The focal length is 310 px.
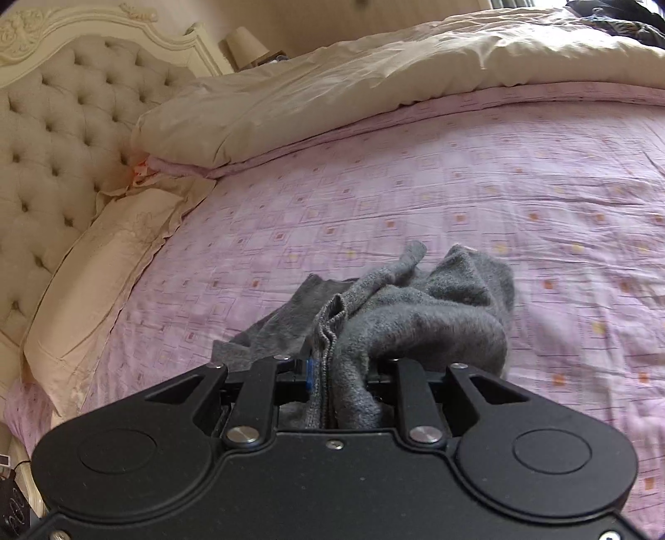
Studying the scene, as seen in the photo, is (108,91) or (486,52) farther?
(108,91)

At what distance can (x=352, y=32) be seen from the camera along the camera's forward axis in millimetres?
1740

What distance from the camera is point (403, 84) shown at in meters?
0.492

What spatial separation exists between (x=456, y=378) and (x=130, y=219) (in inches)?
31.53

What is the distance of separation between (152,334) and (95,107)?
967 millimetres

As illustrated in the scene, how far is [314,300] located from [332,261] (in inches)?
2.94

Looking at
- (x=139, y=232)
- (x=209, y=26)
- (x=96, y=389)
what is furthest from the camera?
(x=209, y=26)

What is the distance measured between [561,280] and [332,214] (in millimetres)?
305

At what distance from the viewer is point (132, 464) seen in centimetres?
4.0

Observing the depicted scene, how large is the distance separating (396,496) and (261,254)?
1.364 feet

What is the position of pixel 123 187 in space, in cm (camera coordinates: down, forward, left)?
(-29.7, 89.3, 76.3)

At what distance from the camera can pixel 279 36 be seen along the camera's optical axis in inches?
72.17

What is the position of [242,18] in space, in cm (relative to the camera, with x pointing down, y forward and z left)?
(-168.9, 148.3, 63.1)

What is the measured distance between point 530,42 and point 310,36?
2108 mm

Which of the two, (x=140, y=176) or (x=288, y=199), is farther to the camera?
(x=140, y=176)

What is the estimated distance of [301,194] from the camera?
0.504 m

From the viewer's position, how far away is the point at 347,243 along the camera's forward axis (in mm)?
374

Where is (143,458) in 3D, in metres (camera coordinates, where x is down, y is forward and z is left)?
(0.036, 0.043, 0.037)

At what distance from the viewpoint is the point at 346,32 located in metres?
1.757

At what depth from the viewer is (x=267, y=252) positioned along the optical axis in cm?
42.8

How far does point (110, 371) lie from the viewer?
0.422 meters

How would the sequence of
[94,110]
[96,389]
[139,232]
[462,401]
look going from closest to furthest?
[462,401] → [96,389] → [139,232] → [94,110]

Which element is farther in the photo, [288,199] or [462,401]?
[288,199]
